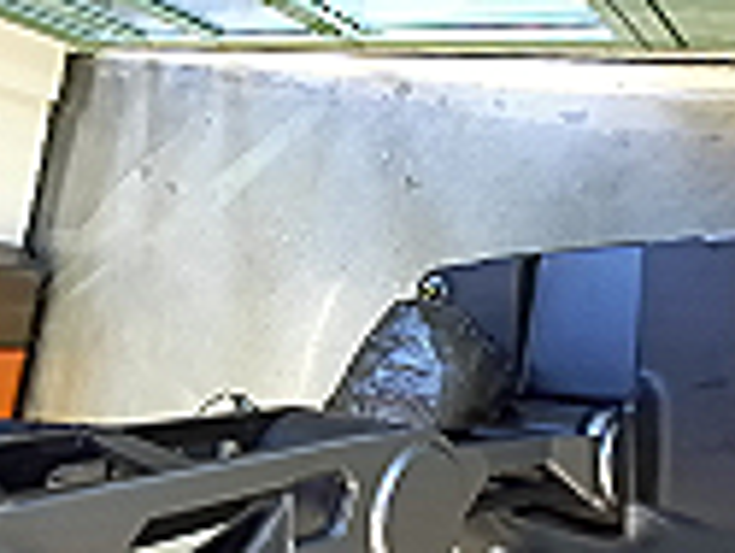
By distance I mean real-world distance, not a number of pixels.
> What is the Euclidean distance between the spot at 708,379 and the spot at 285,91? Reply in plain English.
A string stretched from the spot at 708,379 to the spot at 285,91 would measure 1640 millimetres.
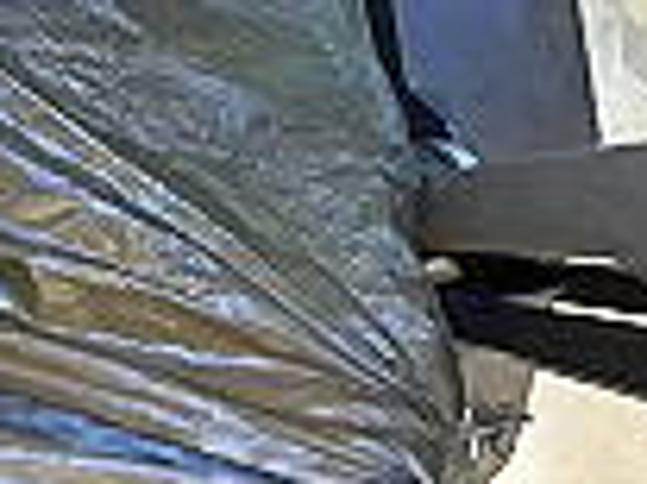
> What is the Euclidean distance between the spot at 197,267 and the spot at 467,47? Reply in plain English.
A string stretched from the spot at 197,267 to the spot at 467,47 would measure 461 millimetres.
